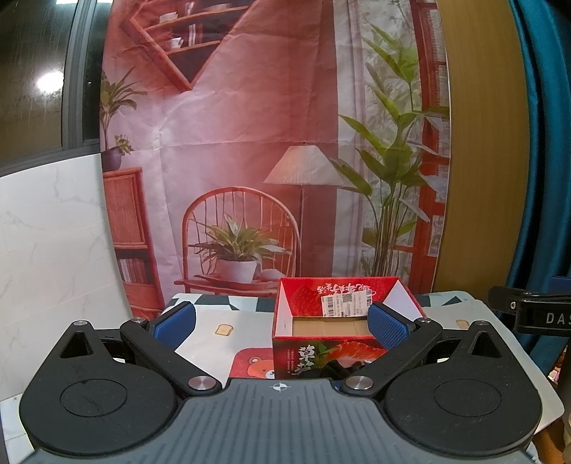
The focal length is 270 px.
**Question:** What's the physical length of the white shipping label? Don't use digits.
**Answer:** Thirteen centimetres

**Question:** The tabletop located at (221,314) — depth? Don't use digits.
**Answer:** Seventy-three centimetres

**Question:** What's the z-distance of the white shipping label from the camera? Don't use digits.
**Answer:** Sixty-seven centimetres

